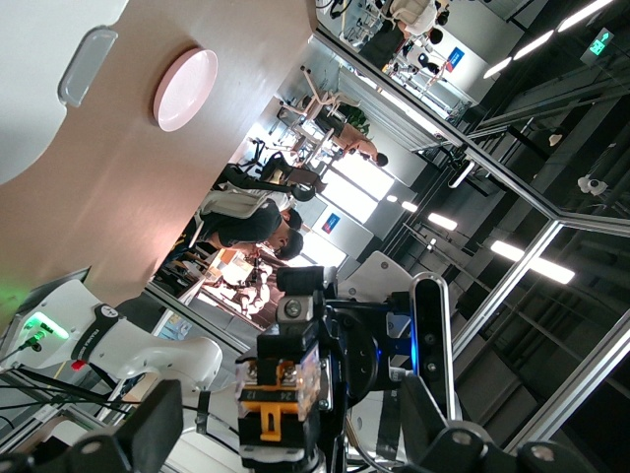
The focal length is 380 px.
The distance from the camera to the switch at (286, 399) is 16.4 centimeters.
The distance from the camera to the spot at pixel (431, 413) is 11.9 centimeters.
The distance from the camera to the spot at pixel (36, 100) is 27.1 centimeters.
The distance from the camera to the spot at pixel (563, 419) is 93.0 centimeters.
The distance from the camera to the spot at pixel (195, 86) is 76.4 centimeters.
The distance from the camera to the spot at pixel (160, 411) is 13.1 centimeters.
